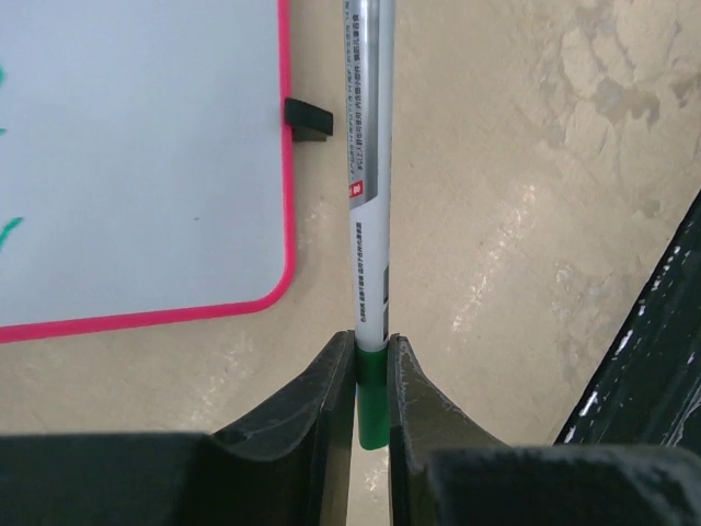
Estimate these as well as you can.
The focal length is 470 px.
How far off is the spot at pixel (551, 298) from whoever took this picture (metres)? Approximately 0.284 metres
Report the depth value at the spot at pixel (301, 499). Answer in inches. Approximately 2.4 inches
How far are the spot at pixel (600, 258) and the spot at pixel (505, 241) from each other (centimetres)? Approximately 6.5 centimetres
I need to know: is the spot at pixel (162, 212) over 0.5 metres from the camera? No
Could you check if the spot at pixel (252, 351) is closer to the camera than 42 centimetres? Yes
